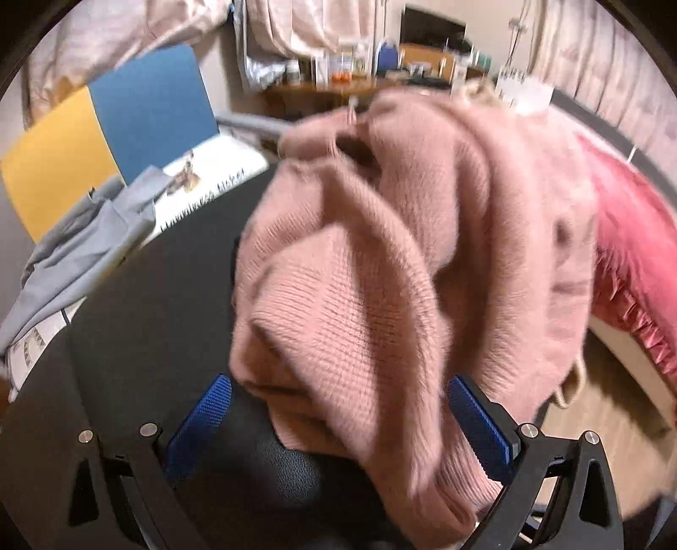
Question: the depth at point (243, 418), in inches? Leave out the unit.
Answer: 8.0

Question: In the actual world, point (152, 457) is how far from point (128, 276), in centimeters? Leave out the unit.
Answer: 36.0

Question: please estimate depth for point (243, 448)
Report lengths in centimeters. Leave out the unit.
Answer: 18.7

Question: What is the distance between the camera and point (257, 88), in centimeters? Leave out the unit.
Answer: 81.7

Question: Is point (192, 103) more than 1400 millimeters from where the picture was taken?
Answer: no

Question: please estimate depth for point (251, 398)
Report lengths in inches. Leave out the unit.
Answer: 8.4

